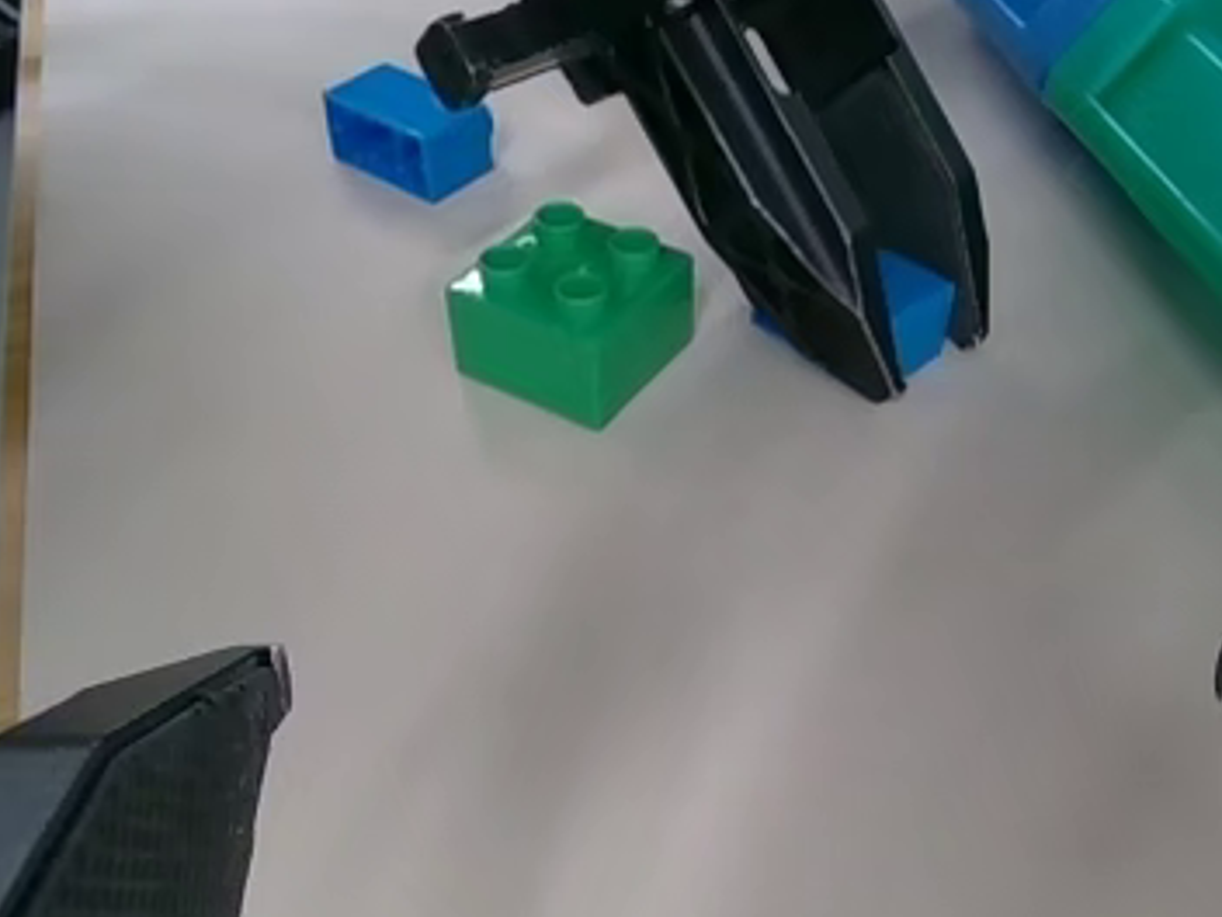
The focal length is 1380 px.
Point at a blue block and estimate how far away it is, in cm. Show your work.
Pixel: (394, 130)
Opposite edges: (327, 92), (489, 173)
Span in the image = √((489 - 327)² + (173 - 92)²) = 181 px
Real span ≈ 3.8 cm
Distance = focal length × real span / span in the image = 1380 × 3.8 / 181 = 29.0 cm
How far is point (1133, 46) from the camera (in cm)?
24.7
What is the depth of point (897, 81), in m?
0.245
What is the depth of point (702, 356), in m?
0.258
